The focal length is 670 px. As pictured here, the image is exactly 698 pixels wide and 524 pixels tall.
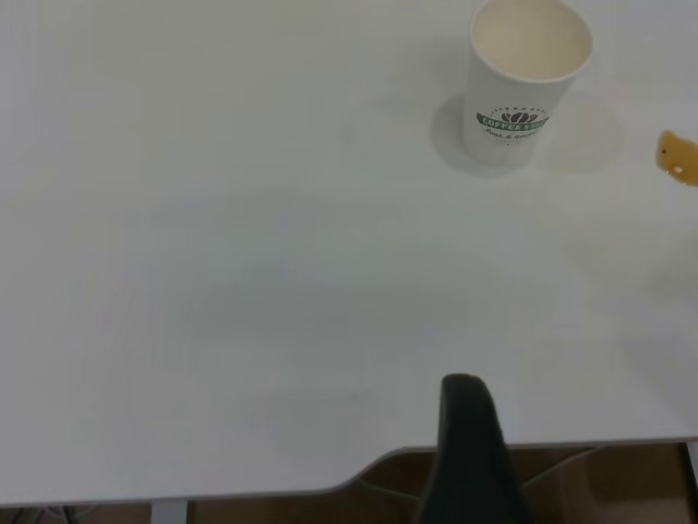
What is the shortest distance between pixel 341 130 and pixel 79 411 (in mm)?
297

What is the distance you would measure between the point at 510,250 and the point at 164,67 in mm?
338

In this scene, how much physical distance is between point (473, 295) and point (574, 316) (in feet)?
0.24

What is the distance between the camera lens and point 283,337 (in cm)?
48.0

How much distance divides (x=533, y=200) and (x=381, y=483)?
79.3 centimetres

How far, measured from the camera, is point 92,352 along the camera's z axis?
0.47 m

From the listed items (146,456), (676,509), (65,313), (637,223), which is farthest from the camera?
(676,509)

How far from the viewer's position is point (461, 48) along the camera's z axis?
61.1cm

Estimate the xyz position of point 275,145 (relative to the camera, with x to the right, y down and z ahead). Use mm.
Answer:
(-67, -103, 555)

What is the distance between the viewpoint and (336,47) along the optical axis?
0.61 meters

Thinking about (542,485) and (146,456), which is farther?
(542,485)

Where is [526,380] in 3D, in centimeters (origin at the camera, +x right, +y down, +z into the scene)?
(12.0, 7.8, 47.3)

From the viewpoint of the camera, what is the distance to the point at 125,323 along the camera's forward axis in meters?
0.48

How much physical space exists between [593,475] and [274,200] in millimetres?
939

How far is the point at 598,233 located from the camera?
1.737 feet

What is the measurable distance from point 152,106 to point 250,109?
3.24 inches

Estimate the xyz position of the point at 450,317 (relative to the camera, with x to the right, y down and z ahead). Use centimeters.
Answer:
(7.0, 3.5, 49.3)

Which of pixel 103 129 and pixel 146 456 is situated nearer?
pixel 146 456

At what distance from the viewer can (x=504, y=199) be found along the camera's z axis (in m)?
0.54

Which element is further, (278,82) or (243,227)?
(278,82)

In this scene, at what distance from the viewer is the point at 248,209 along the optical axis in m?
0.53

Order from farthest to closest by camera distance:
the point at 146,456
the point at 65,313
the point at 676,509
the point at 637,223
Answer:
the point at 676,509
the point at 637,223
the point at 65,313
the point at 146,456

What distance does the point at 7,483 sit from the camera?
0.43 meters
